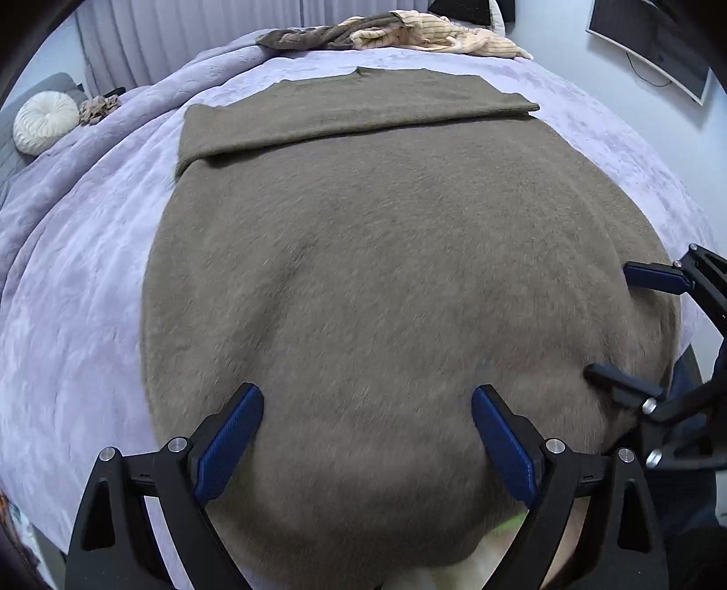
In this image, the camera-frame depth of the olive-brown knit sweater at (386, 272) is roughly 131 millimeters.
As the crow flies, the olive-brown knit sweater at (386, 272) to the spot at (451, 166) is 107 millimeters.
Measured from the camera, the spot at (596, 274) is 127 millimeters away.
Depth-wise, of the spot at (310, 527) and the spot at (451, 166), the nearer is the spot at (310, 527).
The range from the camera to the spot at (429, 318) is 119 millimeters.
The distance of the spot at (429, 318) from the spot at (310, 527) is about 102 millimeters.
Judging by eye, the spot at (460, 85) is 287 millimeters from the camera.
